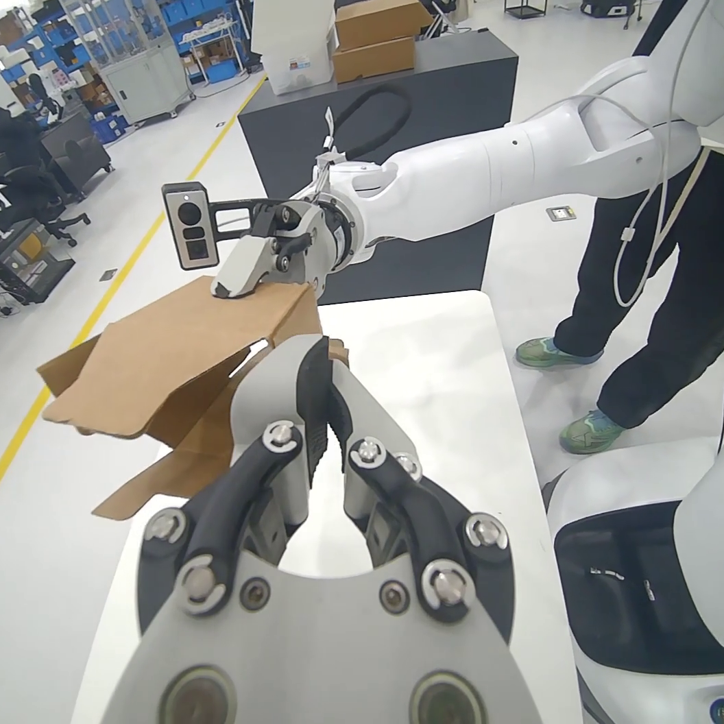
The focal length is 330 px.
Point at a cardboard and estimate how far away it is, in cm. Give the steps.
Position in the image: (391, 56)
Endpoints: (334, 66), (414, 53)
Span in pixels = √((414 − 334)² + (66 − 53)²) = 81 px
True span ≈ 20.9 cm
Depth = focal length × true span ÷ span in pixels = 330 × 20.9 ÷ 81 = 85.1 cm
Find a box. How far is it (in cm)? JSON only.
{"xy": [156, 376], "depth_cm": 12.8}
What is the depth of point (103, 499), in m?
1.305
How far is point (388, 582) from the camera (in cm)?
6.4
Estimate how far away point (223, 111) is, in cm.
413.1
